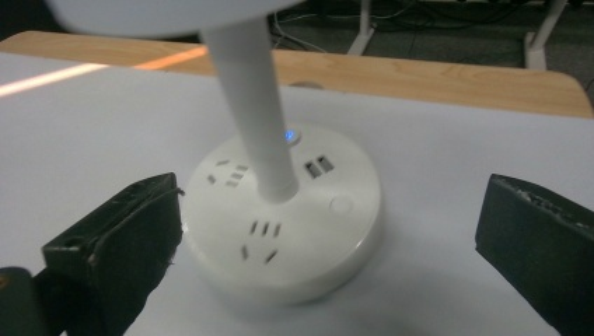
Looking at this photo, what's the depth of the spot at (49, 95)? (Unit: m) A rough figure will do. 0.33m
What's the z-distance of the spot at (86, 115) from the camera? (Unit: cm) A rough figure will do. 30cm
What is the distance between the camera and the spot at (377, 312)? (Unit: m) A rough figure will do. 0.16m
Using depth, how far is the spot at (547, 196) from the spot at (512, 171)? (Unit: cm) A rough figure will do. 16cm
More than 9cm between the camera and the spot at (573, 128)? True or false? true
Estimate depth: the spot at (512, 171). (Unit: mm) 202mm
